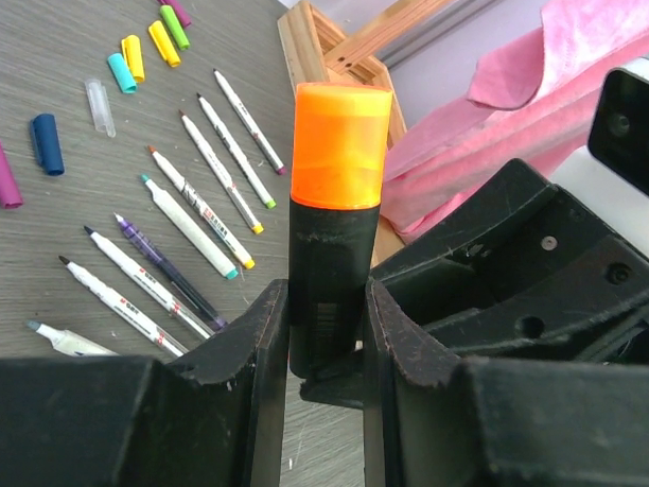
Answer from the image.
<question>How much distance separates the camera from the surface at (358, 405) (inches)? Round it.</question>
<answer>6 inches</answer>
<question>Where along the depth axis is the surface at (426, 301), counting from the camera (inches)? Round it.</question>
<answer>7 inches</answer>
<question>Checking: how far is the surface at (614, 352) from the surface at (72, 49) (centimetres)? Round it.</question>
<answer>40 centimetres</answer>
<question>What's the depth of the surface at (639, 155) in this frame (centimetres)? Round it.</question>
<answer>15 centimetres</answer>
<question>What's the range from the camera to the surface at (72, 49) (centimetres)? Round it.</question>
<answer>32 centimetres</answer>
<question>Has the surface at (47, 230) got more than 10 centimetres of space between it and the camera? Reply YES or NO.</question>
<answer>YES</answer>
